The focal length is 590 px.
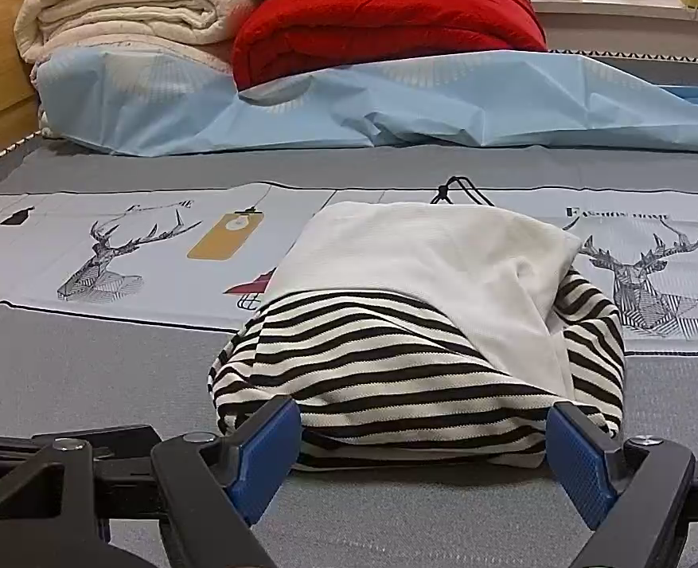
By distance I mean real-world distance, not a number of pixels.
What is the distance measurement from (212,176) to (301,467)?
645mm

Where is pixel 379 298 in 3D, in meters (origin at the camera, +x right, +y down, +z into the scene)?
(0.021, 0.010, 0.407)

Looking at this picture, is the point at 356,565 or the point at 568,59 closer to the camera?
the point at 356,565

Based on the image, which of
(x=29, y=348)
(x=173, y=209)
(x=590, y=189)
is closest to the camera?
(x=29, y=348)

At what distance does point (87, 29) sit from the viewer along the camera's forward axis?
112.0cm

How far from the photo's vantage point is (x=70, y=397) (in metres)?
0.503

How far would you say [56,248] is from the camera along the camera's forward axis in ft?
2.560

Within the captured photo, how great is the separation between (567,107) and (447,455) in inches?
25.65

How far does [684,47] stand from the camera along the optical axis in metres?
1.188

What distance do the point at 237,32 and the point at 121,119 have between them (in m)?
0.287

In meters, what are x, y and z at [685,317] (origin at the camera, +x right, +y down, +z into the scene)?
(0.292, 0.031, 0.460)

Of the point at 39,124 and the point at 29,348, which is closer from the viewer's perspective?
the point at 29,348

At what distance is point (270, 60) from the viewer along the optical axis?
103.6 cm

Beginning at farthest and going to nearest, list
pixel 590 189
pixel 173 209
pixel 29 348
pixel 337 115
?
1. pixel 337 115
2. pixel 173 209
3. pixel 590 189
4. pixel 29 348

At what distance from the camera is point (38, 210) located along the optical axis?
0.923 m

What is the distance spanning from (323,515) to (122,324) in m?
0.339

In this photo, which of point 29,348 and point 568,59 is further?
point 568,59

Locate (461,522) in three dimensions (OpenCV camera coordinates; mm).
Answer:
(65, 145, 336)

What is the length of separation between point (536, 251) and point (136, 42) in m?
0.959

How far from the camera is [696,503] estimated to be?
0.245 feet

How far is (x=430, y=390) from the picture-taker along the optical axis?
0.351m

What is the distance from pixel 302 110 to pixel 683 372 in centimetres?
79.9

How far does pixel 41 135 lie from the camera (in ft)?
4.368
